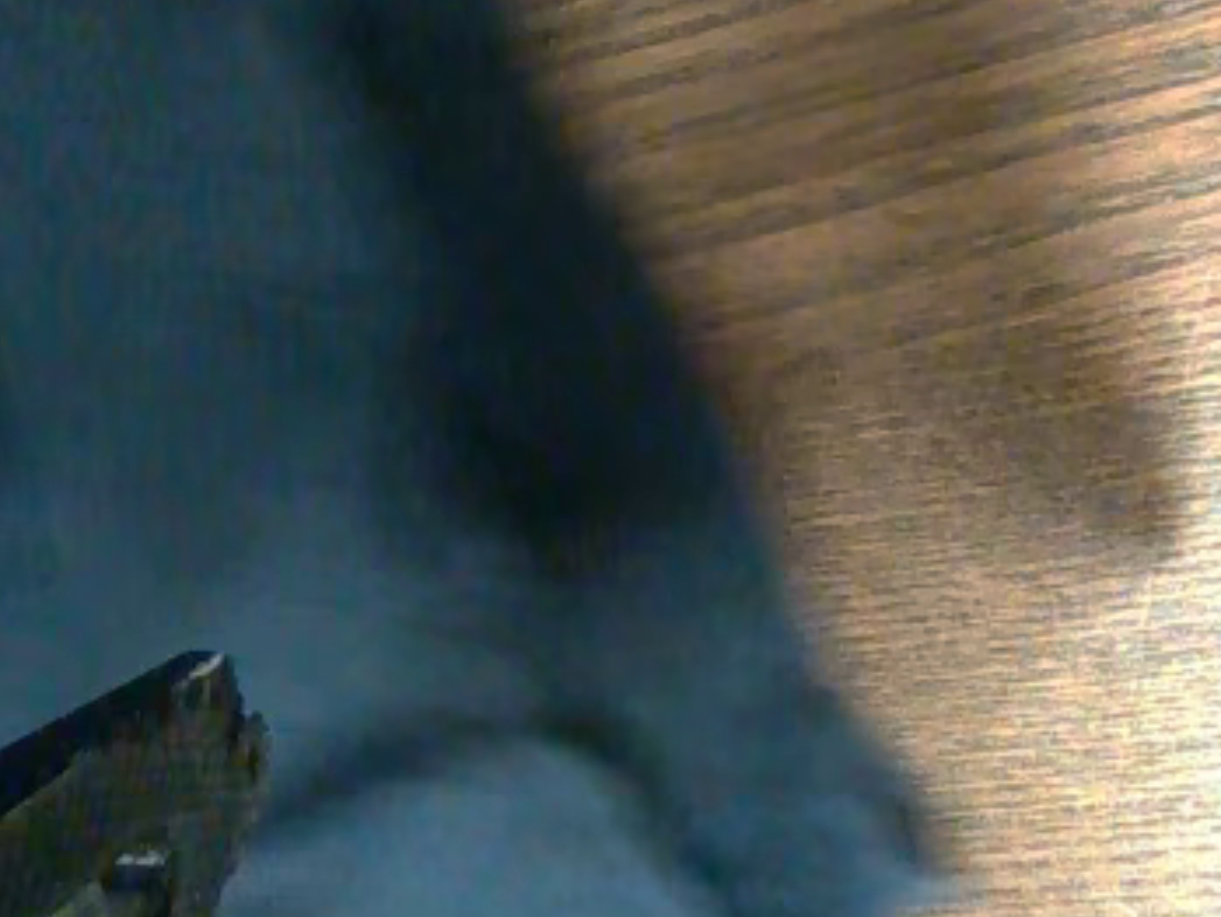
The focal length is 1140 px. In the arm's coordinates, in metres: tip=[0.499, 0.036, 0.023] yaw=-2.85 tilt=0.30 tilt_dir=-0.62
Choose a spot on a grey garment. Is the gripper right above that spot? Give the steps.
Grey garment: pixel (173, 358)
Spot straight below the gripper: (824, 571)
Gap right in the picture ≈ -0.080 m
Gap up in the picture ≈ 0.019 m
Picture right, in the arm's axes = (cos(yaw), sin(yaw)) = (cos(-2.85), sin(-2.85)) = (-0.958, -0.287)
Picture up, in the arm's axes = (-sin(yaw), cos(yaw)) = (0.287, -0.958)
Move = gap right · picture right + gap up · picture up = -0.080 · (-0.958, -0.287) + 0.019 · (0.287, -0.958) = (0.082, 0.005) m
New position = tip + move = (0.499, 0.036) + (0.082, 0.005) = (0.581, 0.041) m
Length of the move = √(0.082² + 0.005²) = 0.082 m
Lined up (within 0.02 m)? 0.082 ≥ 0.02, so no
